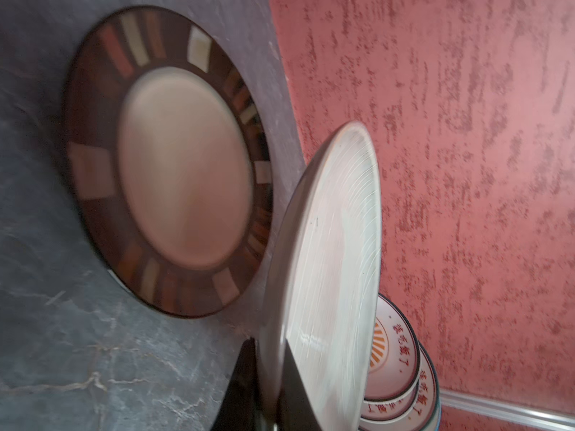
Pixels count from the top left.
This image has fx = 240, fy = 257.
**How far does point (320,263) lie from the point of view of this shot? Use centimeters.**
~14.9 cm

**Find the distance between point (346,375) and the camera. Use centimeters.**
~20.3 cm

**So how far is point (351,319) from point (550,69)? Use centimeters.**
~44.0 cm

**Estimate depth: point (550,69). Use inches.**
~14.7 in

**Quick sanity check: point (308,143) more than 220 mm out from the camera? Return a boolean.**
true

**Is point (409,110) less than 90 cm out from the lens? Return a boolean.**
true

